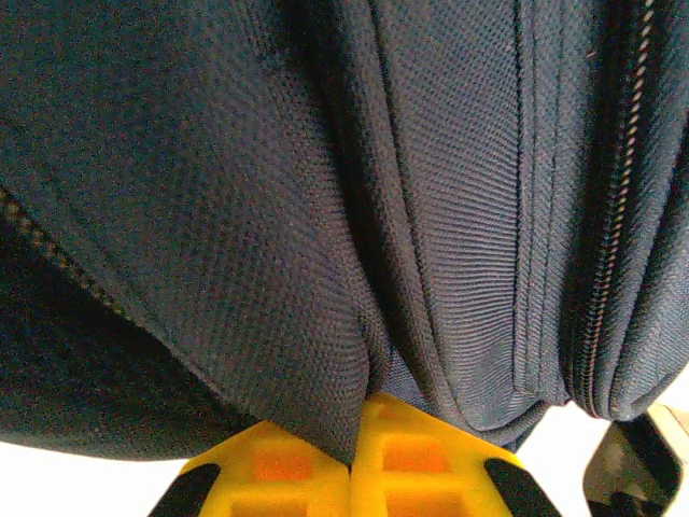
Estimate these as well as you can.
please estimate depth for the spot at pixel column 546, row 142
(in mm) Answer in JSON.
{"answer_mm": 76}

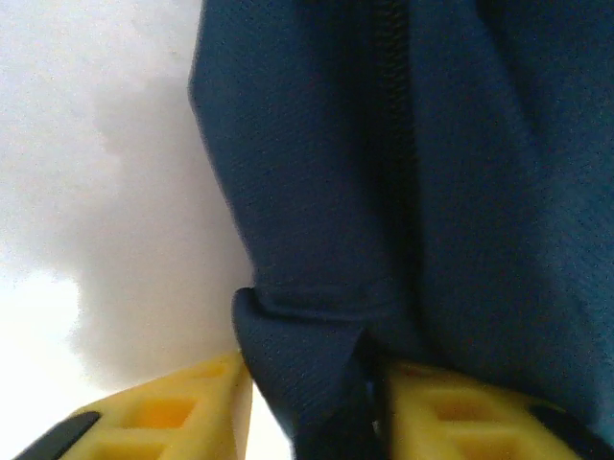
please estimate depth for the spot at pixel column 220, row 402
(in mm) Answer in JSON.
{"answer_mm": 68}

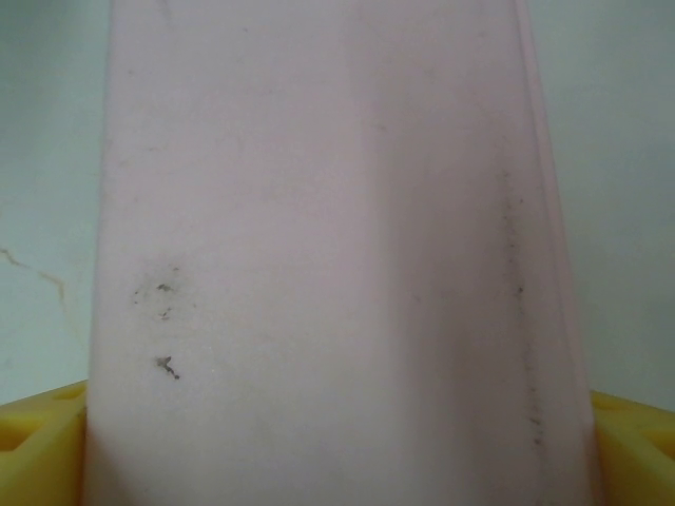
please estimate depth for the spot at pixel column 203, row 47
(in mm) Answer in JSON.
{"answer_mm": 82}

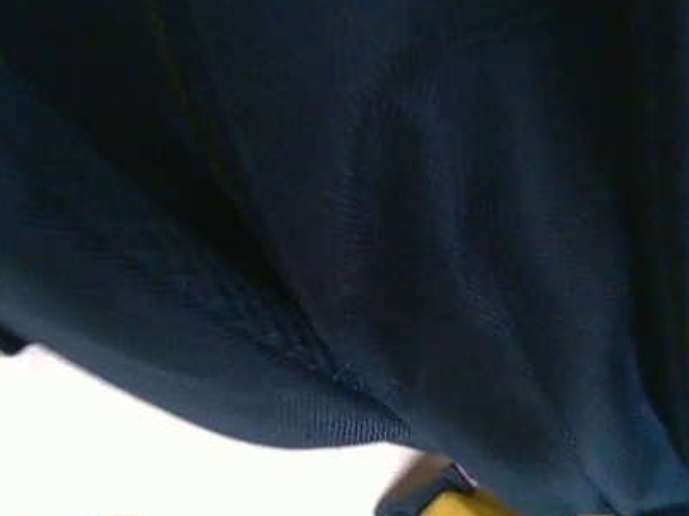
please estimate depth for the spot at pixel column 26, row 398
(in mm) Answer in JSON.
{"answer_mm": 124}

